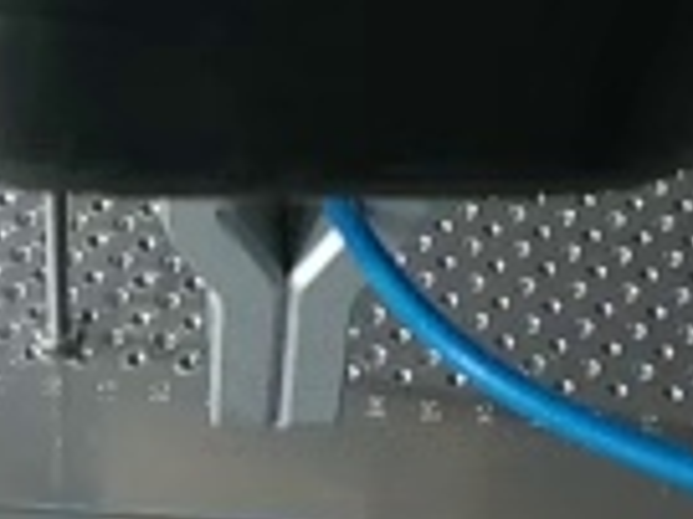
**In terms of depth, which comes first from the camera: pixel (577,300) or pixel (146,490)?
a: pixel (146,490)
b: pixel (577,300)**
a

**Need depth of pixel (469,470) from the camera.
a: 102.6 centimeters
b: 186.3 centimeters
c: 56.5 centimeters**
c

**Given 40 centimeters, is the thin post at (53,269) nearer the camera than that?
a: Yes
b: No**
b

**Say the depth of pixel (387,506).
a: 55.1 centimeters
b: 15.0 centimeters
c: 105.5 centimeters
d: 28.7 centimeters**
a

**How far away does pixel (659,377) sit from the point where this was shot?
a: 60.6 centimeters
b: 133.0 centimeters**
a

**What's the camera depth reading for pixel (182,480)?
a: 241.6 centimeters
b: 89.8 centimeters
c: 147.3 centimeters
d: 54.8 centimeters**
d

